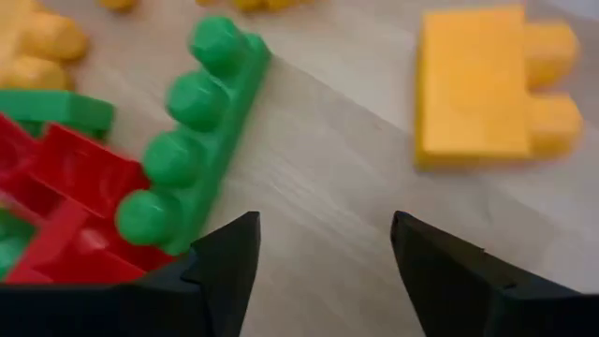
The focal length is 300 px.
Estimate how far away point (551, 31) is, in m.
0.126
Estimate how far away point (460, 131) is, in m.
0.120
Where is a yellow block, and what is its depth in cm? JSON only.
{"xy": [491, 55], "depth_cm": 12.2}
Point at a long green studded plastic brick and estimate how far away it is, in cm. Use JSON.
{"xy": [163, 212], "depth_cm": 14.6}
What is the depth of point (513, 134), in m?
0.116
